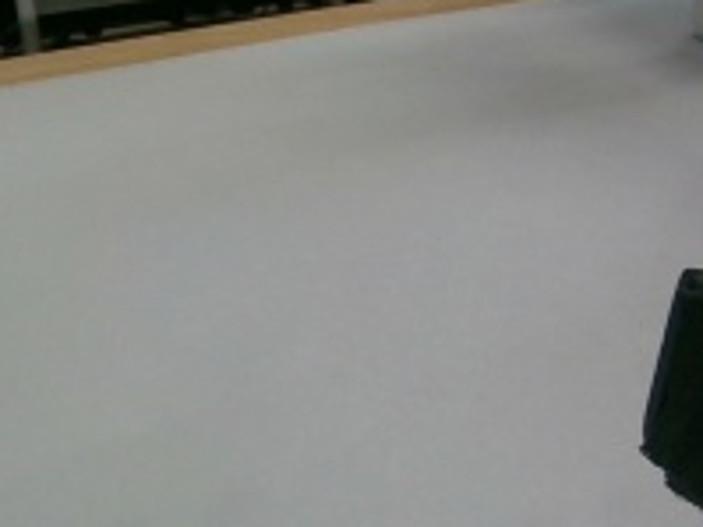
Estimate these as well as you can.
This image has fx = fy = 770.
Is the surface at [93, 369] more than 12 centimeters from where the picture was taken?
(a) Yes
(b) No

a

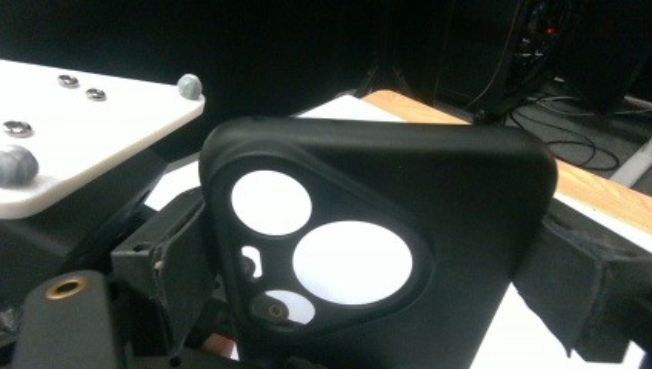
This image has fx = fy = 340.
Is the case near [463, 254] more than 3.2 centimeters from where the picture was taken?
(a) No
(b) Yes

b

